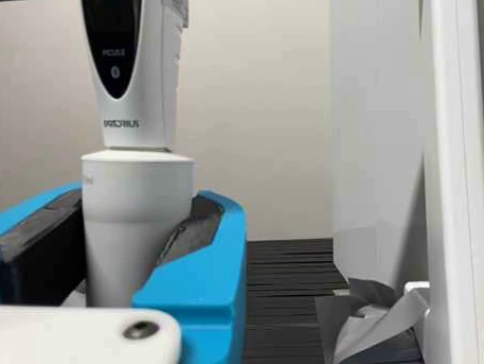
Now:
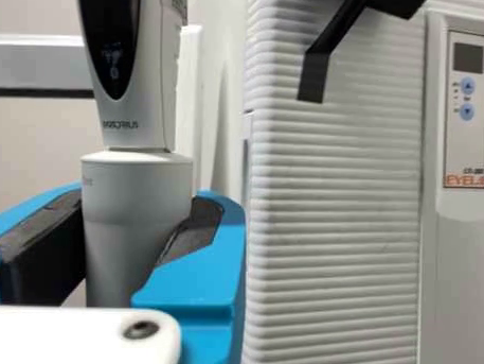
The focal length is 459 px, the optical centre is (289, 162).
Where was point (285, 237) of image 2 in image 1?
out of view
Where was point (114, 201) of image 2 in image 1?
moved
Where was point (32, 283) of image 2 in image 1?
on the gripper
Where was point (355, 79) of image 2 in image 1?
out of view
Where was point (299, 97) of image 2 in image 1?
out of view
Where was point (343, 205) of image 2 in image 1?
out of view
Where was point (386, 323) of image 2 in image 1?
out of view
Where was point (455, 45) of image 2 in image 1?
out of view
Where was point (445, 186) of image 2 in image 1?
out of view
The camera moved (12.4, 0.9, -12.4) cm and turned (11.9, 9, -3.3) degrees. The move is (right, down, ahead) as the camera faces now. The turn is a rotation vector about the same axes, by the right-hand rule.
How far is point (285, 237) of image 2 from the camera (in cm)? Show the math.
In image 1: out of view, so can't triangulate
Depth ≈ 30.6 cm
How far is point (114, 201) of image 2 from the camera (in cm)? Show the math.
In image 1: it moved, so can't triangulate
Depth ≈ 10.5 cm
